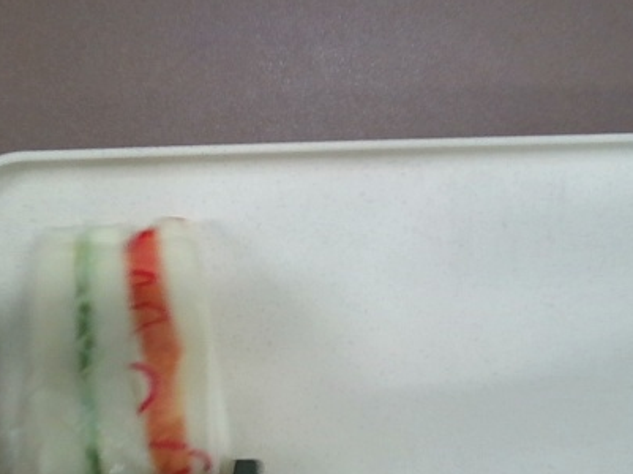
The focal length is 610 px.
range the sandwich located at x=125, y=368 to the spot at pixel x=70, y=348 ... 1.8 centimeters
the sandwich located at x=125, y=368 camera depth ... 17.9 centimeters
the spot at pixel x=240, y=304 depth ... 22.5 centimeters
the spot at pixel x=70, y=348 distance from lens ... 18.1 centimeters
excess range of the spot at pixel x=618, y=329 relative to the spot at pixel x=187, y=147 ... 3.6 centimeters
